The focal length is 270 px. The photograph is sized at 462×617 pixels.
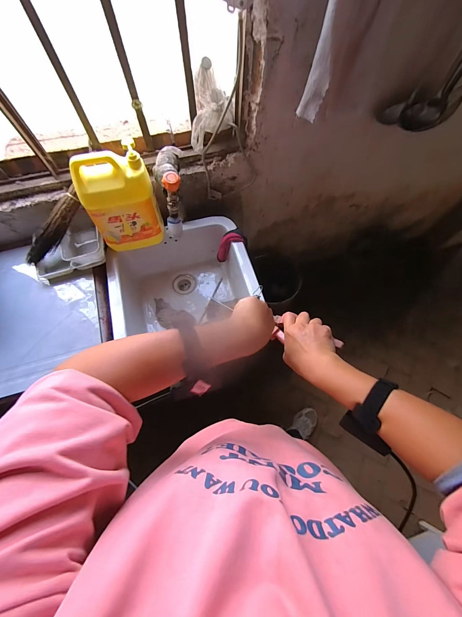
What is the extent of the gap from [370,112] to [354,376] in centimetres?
81.1

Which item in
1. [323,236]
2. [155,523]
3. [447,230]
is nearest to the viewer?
[155,523]

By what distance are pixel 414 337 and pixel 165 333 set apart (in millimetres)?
1623

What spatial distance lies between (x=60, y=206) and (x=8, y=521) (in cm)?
79.4

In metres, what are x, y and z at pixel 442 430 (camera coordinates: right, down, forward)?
(0.237, 0.136, 0.298)

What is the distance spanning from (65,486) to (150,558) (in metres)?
0.08

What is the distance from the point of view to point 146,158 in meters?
0.80

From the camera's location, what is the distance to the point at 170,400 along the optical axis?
1182mm

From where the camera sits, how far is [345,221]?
4.336 ft

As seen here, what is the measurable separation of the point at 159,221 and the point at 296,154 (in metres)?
0.49

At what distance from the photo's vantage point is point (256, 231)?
118.3 centimetres

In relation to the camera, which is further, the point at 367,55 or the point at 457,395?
the point at 457,395

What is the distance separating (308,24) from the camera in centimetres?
55.2

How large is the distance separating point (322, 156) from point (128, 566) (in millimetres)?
1027

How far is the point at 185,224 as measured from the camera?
0.93 meters

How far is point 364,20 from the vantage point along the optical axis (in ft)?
1.53

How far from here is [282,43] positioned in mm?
568

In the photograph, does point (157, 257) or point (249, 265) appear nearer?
point (249, 265)

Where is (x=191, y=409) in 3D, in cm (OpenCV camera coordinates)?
(-18.1, 46.6, 122.8)

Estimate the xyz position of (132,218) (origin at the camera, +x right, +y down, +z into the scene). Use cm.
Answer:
(-27.8, -25.5, 74.8)

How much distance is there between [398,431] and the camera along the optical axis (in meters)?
0.32

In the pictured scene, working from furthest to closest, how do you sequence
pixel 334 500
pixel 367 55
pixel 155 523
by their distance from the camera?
pixel 367 55 → pixel 334 500 → pixel 155 523
